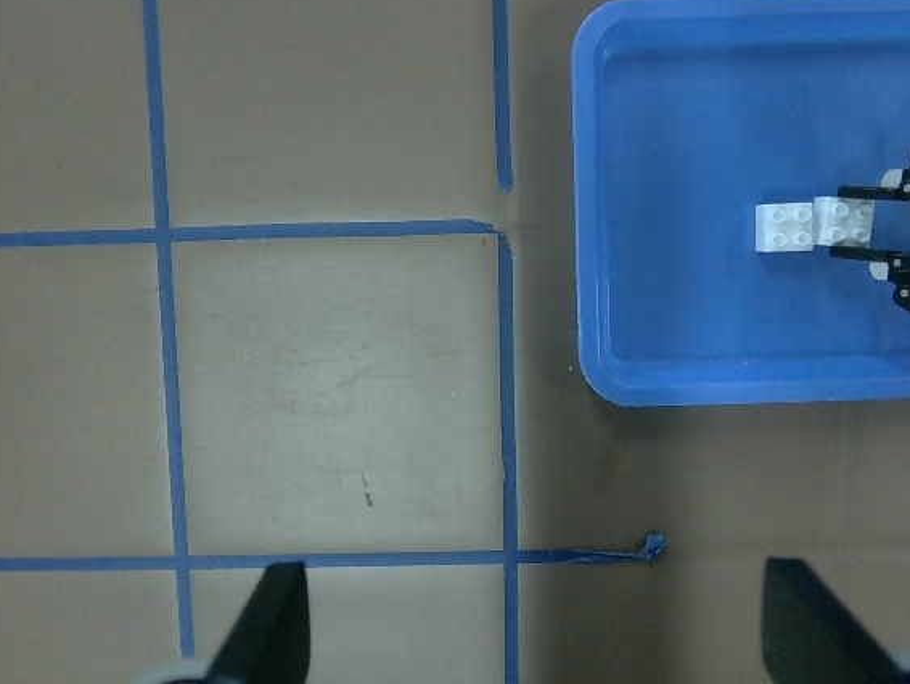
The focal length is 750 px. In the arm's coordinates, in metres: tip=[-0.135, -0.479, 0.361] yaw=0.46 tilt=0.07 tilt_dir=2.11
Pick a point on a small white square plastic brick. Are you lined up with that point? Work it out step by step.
Small white square plastic brick: at (783, 226)
Going straight down, the gripper lands at: (506, 358)
Offset right in the picture ≈ 0.185 m
Offset up in the picture ≈ 0.088 m
Picture right, in the arm's axes = (cos(yaw), sin(yaw)) = (cos(0.46), sin(0.46)) = (0.896, 0.444)
Picture up, in the arm's axes = (-sin(yaw), cos(yaw)) = (-0.444, 0.896)
Move = offset right × picture right + offset up × picture up = 0.185 × (0.896, 0.444) + 0.088 × (-0.444, 0.896) = (0.127, 0.161) m
Target = tip + move = (-0.135, -0.479) + (0.127, 0.161) = (-0.008, -0.318) m
Length of the move = √(0.127² + 0.161²) = 0.205 m
Lined up (within 0.02 m)? 0.205 ≥ 0.02, so no
